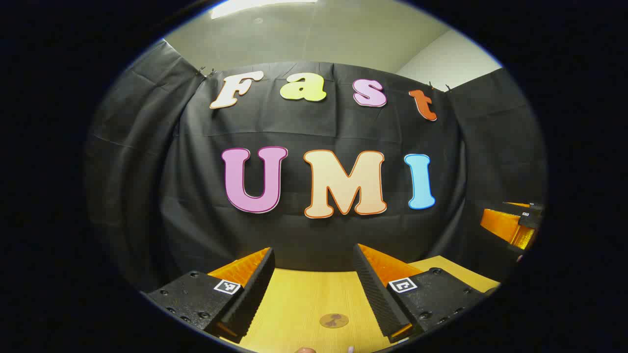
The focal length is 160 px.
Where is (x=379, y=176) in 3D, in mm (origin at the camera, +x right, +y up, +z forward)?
(268, 16, 601)

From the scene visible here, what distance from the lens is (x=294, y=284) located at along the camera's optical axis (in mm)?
513

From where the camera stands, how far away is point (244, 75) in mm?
708

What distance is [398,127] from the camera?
1.995 feet

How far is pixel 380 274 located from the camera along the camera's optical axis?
0.08 meters

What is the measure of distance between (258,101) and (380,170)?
27.23 inches

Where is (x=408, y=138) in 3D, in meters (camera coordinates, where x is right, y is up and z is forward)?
(0.435, 0.212, 0.602)

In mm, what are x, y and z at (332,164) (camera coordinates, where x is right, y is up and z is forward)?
(74, 68, 605)

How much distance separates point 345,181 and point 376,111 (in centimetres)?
41.1

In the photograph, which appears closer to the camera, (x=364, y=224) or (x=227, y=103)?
(x=364, y=224)

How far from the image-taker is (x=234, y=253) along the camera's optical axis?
2.032ft

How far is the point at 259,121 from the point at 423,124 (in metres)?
0.80

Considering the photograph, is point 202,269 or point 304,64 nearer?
point 202,269

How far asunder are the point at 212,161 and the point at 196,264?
666 mm

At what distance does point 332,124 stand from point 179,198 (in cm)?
87.5

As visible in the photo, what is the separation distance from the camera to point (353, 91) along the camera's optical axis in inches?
25.94

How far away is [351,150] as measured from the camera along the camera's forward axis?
24.16 inches

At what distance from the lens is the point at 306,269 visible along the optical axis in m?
0.62

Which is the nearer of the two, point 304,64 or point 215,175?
point 215,175

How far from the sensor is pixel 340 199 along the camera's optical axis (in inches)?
23.61

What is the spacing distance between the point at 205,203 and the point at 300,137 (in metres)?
0.56
